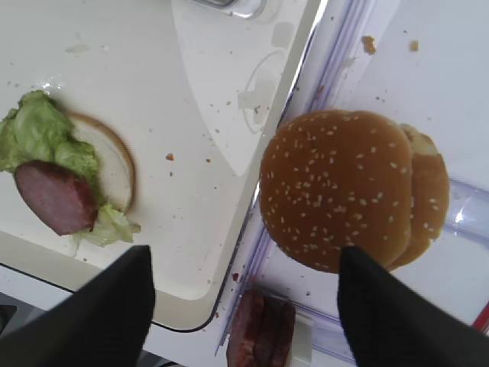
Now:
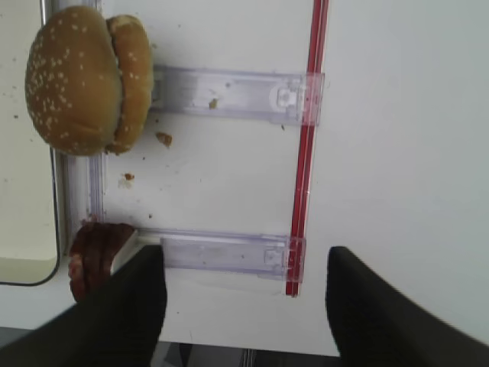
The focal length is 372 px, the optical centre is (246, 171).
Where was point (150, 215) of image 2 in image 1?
[308, 293]
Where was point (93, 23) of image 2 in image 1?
[407, 159]
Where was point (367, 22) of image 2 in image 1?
out of view
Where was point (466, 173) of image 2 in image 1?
out of view
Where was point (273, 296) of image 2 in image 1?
out of view
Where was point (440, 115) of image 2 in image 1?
out of view
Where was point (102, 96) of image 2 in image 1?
[394, 250]
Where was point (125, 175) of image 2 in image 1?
hidden
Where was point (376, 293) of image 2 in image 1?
on the gripper
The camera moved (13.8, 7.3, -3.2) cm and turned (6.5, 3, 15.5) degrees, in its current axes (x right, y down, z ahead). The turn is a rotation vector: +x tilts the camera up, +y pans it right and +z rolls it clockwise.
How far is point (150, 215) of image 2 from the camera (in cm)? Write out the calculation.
In image 1: (308, 293)
Lens distortion: small
With the camera's turn undone = (308, 293) rotated by (-6.5, -3, -15.5) degrees = (328, 320)
Shift in x = 328 − 150 = 178 px
Pixels from centre = 328 − 246 = 82 px
Depth = (focal length × move right − pixels from centre × move ahead) ÷ shift = (372 × 13.8 − 82 × (-3.2)) ÷ 178 = (5133.6 − (-262.4)) ÷ 178 = 5396 ÷ 178 = 30.3 cm
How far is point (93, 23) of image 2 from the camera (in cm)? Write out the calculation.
In image 1: (407, 159)
Lens distortion: small
With the camera's turn undone = (407, 159) rotated by (-6.5, -3, -15.5) degrees = (381, 162)
Shift in x = 381 − 93 = 288 px
Pixels from centre = 381 − 246 = 135 px
Depth = (focal length × move right − pixels from centre × move ahead) ÷ shift = (372 × 13.8 − 135 × (-3.2)) ÷ 288 = (5133.6 − (-432)) ÷ 288 = 5565.6 ÷ 288 = 19.3 cm
